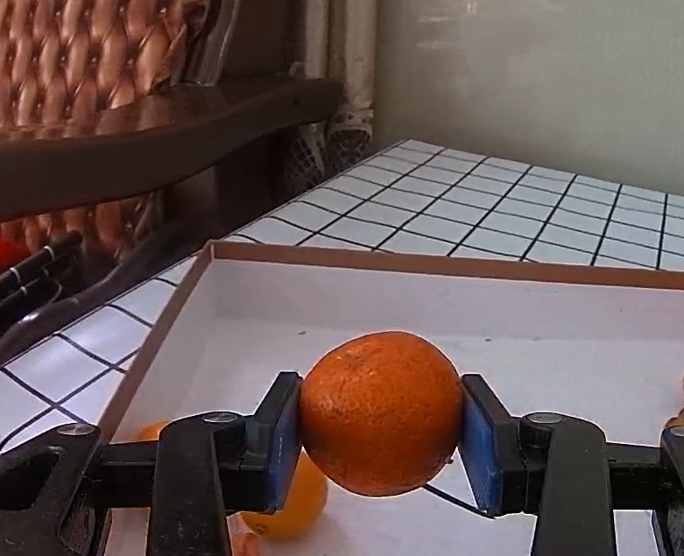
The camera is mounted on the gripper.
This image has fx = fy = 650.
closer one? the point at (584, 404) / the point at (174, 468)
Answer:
the point at (174, 468)
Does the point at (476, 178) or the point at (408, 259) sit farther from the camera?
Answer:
the point at (476, 178)
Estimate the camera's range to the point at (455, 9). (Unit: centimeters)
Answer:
67.1 centimetres
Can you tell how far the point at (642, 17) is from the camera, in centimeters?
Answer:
57.7 centimetres
